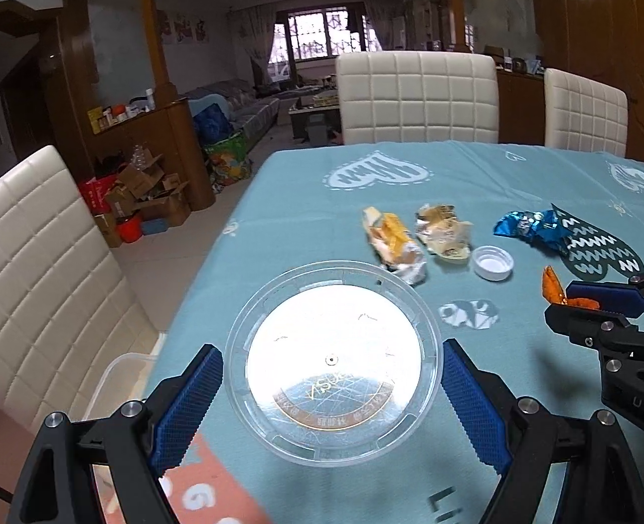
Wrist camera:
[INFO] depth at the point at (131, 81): 1.9 m
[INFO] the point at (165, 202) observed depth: 2.0 m
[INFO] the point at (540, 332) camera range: 0.2 m
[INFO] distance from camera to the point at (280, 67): 4.9 m
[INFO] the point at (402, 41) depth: 4.2 m
